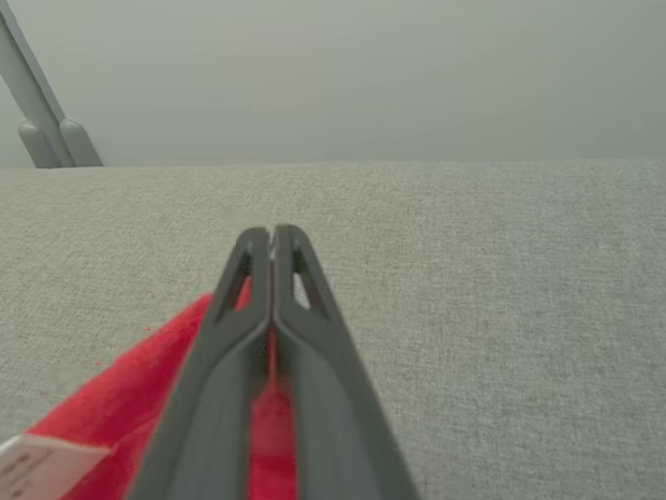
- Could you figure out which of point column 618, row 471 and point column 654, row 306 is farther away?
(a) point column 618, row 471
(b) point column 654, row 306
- (b) point column 654, row 306
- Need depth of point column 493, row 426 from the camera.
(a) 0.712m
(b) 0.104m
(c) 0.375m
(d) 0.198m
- (d) 0.198m
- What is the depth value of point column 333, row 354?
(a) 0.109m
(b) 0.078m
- (b) 0.078m
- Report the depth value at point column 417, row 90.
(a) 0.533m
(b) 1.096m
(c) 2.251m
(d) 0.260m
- (a) 0.533m
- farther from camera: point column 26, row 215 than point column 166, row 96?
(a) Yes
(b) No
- (b) No
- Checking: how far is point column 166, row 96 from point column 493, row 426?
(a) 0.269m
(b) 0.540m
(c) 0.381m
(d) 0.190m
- (b) 0.540m
